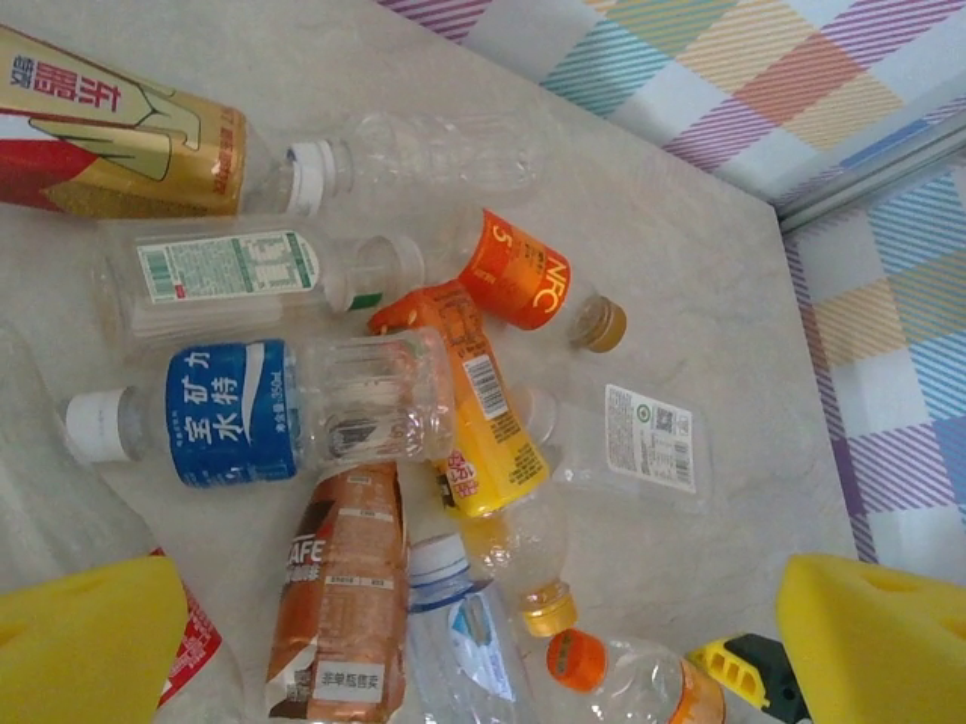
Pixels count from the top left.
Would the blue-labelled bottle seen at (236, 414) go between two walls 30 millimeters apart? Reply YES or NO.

NO

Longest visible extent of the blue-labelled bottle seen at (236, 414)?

I'd say 158 millimeters.

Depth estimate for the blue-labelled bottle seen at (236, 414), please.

Looks like 237 millimeters.

